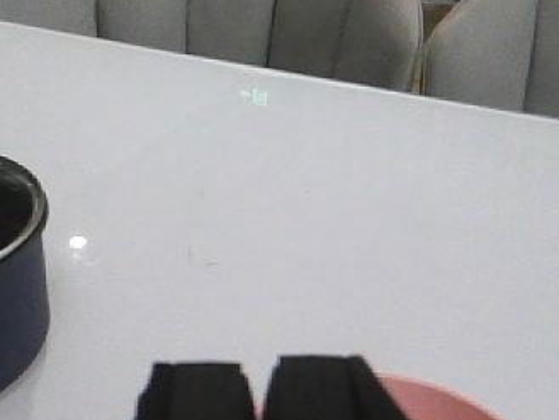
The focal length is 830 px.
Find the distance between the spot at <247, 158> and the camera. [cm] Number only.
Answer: 74
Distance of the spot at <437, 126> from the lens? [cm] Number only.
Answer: 82
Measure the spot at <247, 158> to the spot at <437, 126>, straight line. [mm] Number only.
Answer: 200
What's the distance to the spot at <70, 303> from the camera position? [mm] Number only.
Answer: 533
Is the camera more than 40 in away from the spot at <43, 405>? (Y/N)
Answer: N.
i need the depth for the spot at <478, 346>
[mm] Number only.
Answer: 518
